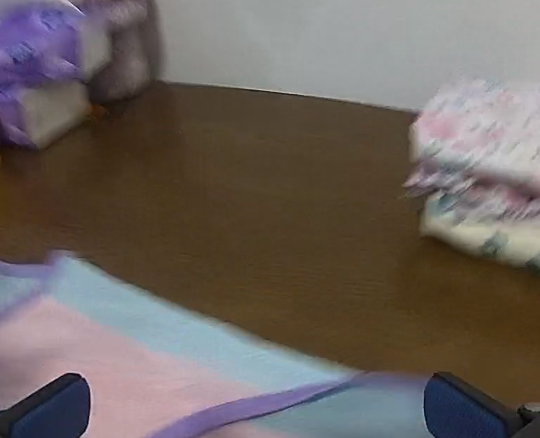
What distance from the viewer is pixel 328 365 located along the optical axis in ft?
0.96

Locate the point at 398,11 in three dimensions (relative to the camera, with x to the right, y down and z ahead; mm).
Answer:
(142, -230, 540)

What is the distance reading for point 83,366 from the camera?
0.29 metres

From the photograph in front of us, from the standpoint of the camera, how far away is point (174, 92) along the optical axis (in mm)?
670

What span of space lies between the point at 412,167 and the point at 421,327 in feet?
0.66

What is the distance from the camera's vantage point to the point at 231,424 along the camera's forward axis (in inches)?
10.07

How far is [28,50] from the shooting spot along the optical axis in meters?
0.50

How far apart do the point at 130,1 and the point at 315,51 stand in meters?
0.24

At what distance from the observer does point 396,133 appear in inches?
20.95

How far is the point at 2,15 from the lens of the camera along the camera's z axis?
515 millimetres

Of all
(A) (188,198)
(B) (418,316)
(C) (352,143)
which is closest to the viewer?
(B) (418,316)

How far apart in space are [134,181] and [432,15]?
0.36 metres

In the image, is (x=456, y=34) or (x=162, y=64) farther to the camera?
(x=162, y=64)

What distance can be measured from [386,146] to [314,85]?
0.17m

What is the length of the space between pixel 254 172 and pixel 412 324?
223 mm

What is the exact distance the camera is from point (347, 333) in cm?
31.1

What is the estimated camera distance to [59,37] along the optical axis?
50.1 cm

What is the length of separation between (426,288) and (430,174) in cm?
8.1

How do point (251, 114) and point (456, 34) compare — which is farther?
point (251, 114)

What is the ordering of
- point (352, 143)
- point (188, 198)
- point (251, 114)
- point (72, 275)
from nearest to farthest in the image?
point (72, 275) → point (188, 198) → point (352, 143) → point (251, 114)

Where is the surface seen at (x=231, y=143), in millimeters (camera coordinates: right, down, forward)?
(-39, -77, 531)

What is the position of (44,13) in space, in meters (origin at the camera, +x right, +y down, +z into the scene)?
(-0.246, -0.230, 0.513)

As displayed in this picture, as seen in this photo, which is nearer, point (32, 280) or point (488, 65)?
point (32, 280)
